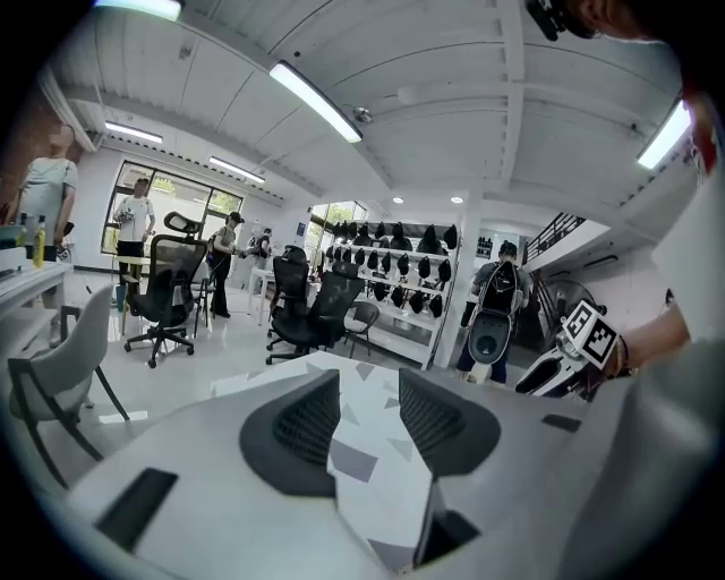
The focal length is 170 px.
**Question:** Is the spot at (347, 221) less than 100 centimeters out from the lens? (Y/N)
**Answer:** N

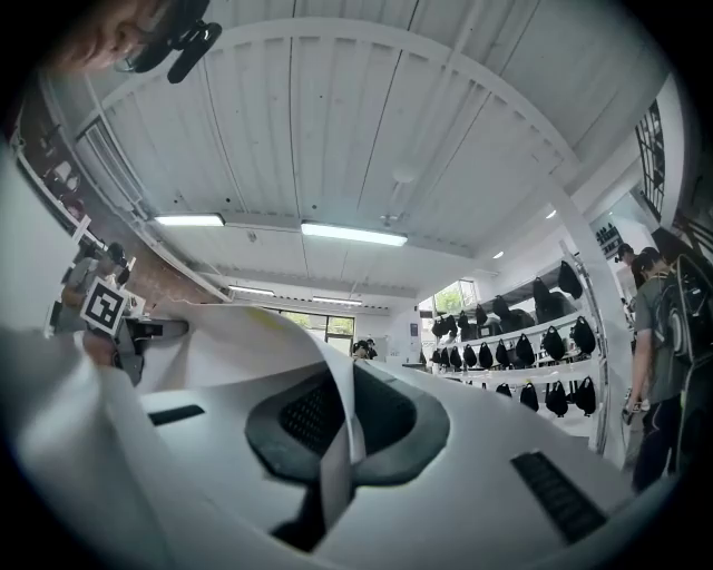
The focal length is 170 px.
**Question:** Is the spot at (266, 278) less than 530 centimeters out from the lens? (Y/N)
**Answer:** Y

